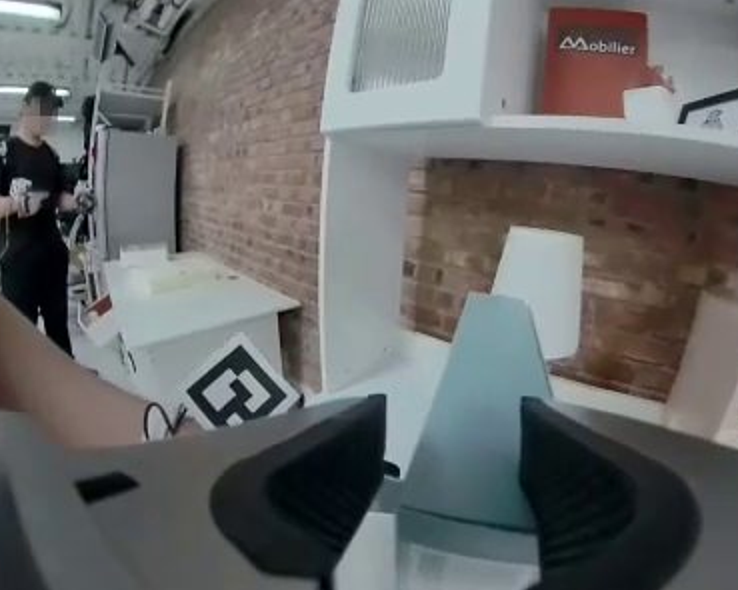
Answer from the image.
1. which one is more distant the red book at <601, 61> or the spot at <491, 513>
the red book at <601, 61>
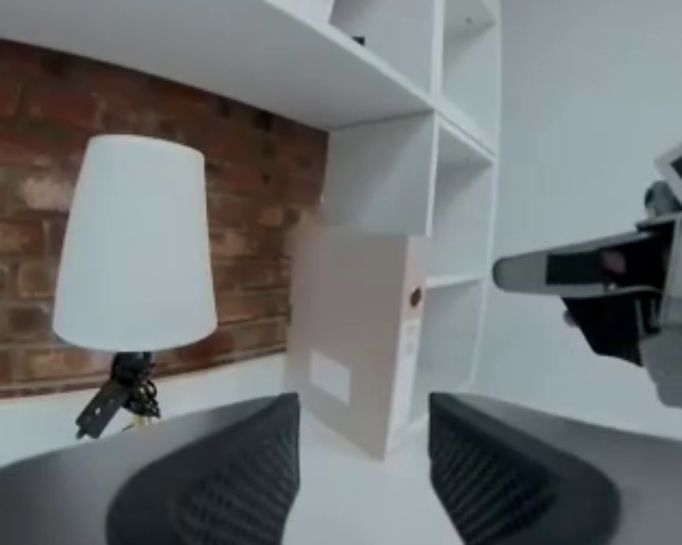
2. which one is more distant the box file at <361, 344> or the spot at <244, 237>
the spot at <244, 237>
